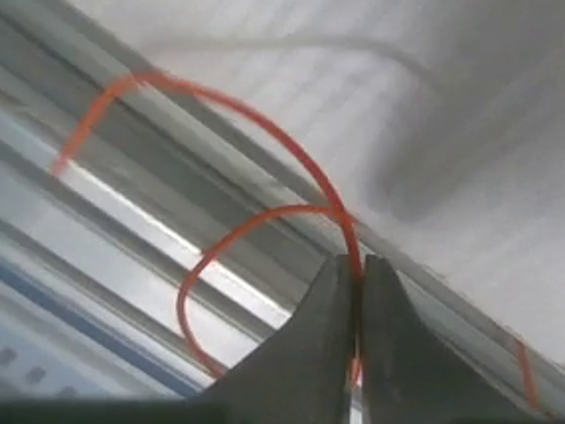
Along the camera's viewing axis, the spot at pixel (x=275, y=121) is 14.8 cm out.
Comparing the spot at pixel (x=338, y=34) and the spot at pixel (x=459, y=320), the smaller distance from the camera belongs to the spot at pixel (x=338, y=34).
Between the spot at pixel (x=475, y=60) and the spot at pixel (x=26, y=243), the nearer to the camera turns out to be the spot at pixel (x=475, y=60).
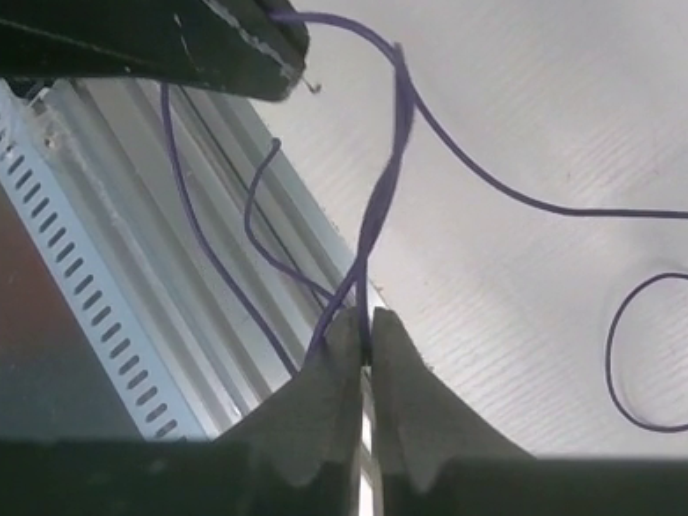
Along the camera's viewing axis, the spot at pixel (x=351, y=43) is 33.1 cm out.
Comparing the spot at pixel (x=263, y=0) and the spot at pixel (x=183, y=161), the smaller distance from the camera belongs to the spot at pixel (x=263, y=0).
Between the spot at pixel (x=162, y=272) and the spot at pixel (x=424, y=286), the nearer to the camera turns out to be the spot at pixel (x=424, y=286).
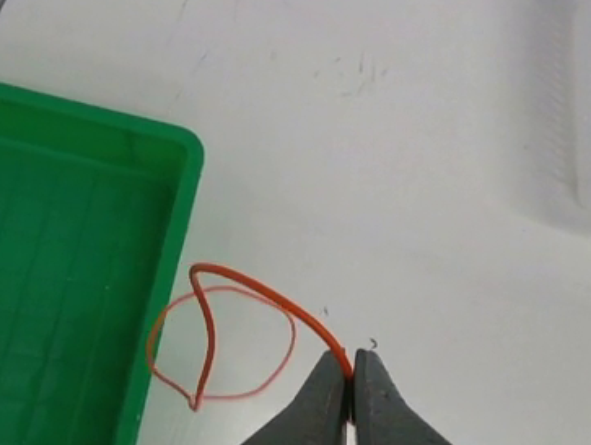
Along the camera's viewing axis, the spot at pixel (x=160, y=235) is 47.3 cm out.
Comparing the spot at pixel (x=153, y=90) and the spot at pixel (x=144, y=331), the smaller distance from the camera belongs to the spot at pixel (x=144, y=331).
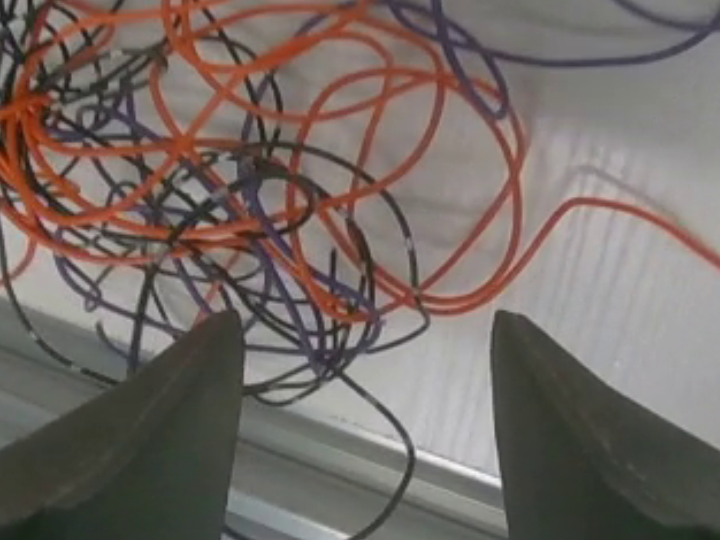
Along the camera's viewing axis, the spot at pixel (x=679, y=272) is 22.3 cm out.
